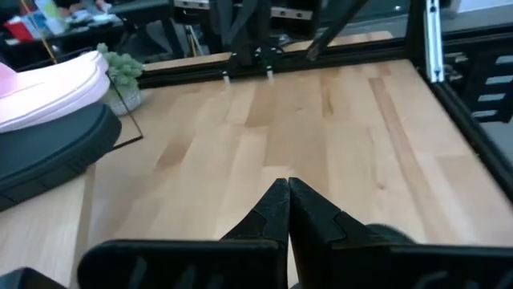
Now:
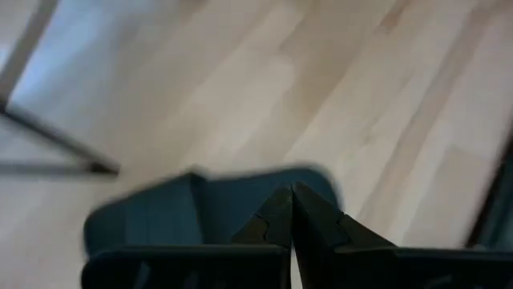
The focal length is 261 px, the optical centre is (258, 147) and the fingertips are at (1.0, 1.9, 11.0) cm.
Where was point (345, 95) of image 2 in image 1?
[338, 162]
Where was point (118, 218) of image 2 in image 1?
out of view
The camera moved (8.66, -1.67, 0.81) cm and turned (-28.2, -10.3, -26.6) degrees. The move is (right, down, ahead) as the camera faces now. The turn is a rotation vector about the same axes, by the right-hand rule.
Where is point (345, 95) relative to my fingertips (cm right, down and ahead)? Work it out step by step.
Same point in image 1: (338, 162)
Lens distortion: small
Without the rotation = (338, 162) rotated by (28.2, 10.3, 26.6) degrees = (413, 80)
Shift in x = 413 - 345 = 68 px
Pixels from centre = 413 - 258 = 155 px
Depth = (focal length × move right - pixels from centre × move ahead) / shift = (261 × 8.66 - 155 × 0.81) / 68 = (2260.26 - 125.55) / 68 = 2134.71 / 68 = 31.4 cm
Right of the camera = (x - centre x) × depth / focal length = (345 - 258) × 31.4 / 261 = 10.5 cm
Down from the camera = (y - centre y) × depth / focal length = (95 - 147) × 31.4 / 261 = -6.3 cm
Offset = (right, down, depth) - fingertips = (10.5, -6.3, 31.4) - (1.0, 1.9, 11.0) = (9.5, -8.2, 20.4) cm
Between the fingers? no
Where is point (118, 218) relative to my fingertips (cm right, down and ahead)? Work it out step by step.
Same point in image 1: out of view, so can't triangulate
Estimated depth ≈ 22.2 cm
Right of the camera ≈ -12.1 cm
Down from the camera ≈ 6.1 cm
Offset = (right, down, depth) - fingertips = (-12.1, 6.1, 22.2) - (1.0, 1.9, 11.0) = (-13.1, 4.2, 11.2) cm
Between the fingers? no
